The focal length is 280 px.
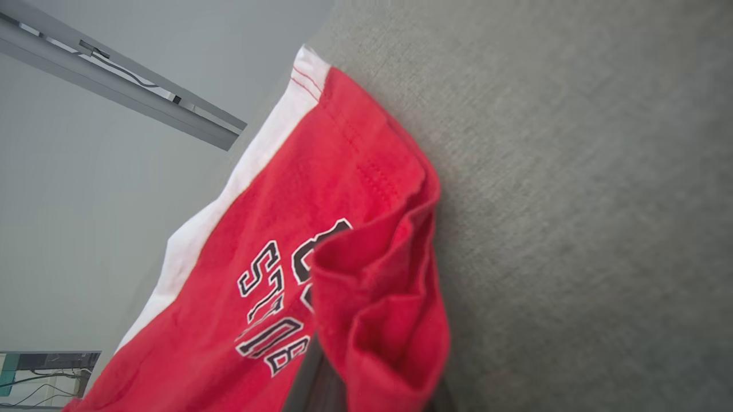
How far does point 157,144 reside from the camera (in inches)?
20.68

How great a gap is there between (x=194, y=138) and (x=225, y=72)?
0.146 metres

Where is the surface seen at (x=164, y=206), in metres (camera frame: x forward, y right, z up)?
(0.635, -0.457, 0.049)

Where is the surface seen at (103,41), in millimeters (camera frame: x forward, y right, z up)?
(390, -381, 273)

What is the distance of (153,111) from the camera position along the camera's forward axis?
18.93 inches

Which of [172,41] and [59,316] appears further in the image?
[59,316]

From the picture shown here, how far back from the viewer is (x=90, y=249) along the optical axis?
64.7cm

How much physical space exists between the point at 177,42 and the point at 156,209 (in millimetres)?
369

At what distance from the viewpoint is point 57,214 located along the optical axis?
554 mm

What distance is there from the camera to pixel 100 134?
47.4cm

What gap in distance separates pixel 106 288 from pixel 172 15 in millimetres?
740

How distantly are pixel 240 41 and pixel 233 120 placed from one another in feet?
0.487

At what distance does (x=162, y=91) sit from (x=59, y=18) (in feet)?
0.486

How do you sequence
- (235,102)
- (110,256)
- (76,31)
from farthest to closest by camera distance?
1. (110,256)
2. (235,102)
3. (76,31)

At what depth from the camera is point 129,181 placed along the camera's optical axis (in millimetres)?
558

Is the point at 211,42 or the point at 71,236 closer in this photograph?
the point at 211,42

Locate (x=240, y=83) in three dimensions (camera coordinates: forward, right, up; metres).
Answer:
(0.505, -0.227, 0.263)

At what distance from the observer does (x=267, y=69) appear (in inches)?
19.81

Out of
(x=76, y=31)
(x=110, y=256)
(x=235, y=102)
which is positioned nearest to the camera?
(x=76, y=31)

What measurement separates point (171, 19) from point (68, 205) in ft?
1.423

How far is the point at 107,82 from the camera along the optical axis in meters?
0.424

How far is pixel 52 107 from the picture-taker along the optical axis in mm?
418

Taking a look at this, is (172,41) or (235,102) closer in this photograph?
(172,41)
